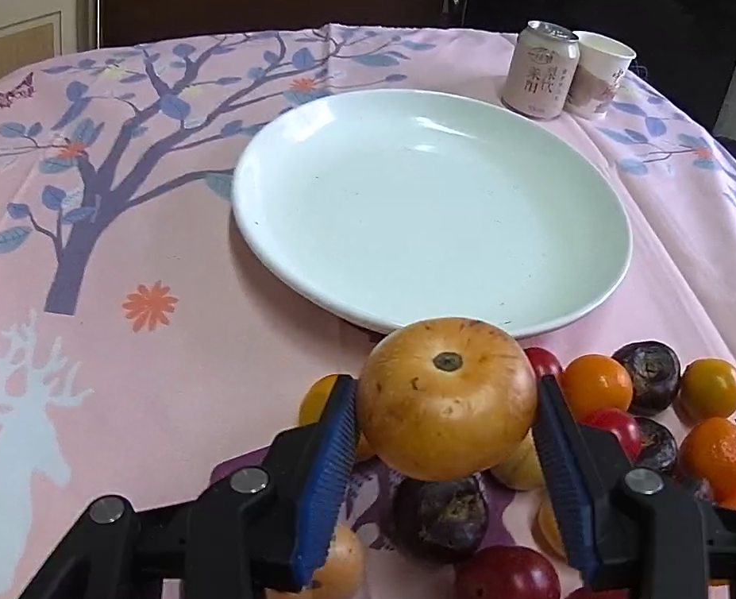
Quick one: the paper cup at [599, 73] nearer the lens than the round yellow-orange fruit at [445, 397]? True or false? false
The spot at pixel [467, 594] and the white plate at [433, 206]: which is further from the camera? the white plate at [433, 206]
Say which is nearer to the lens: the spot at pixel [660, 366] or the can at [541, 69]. the spot at pixel [660, 366]
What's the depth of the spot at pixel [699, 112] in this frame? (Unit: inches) 48.3in
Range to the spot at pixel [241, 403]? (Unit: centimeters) 22.5cm
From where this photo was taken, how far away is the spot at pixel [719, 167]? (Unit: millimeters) 397mm
